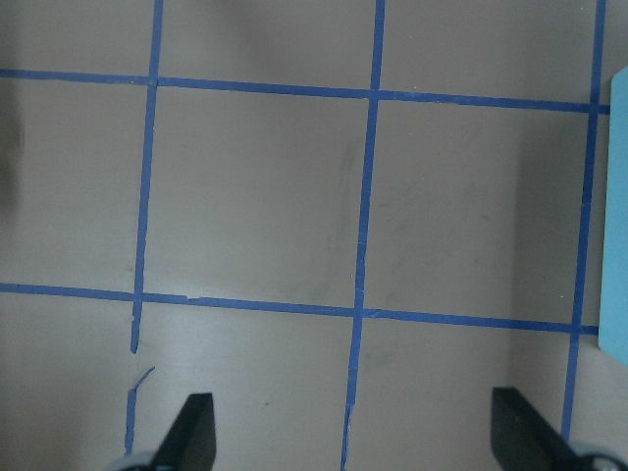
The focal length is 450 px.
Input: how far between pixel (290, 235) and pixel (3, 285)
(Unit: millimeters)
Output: around 332 mm
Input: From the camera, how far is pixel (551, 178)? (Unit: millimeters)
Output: around 493 mm
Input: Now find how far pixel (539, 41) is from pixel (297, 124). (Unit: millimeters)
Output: around 275 mm
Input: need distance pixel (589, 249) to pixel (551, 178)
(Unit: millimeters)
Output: around 89 mm
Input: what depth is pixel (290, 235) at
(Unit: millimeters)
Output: around 503 mm
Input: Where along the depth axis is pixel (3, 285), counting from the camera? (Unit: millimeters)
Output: around 512 mm
